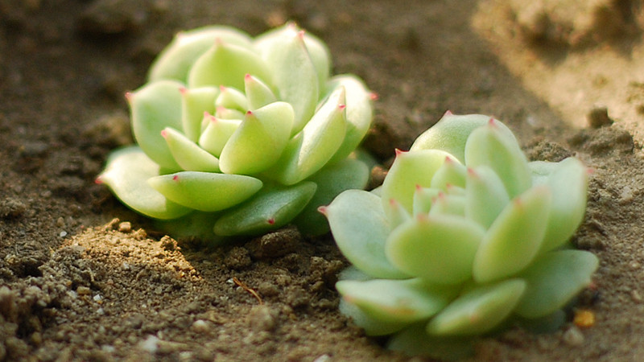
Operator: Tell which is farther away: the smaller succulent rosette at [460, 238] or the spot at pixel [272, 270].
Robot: the spot at pixel [272, 270]
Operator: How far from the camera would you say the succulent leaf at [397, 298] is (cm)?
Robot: ~19.3 cm
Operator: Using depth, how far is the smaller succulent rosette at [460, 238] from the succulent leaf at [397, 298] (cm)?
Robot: ~1.8 cm
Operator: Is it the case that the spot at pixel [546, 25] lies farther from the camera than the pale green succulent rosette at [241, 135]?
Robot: yep
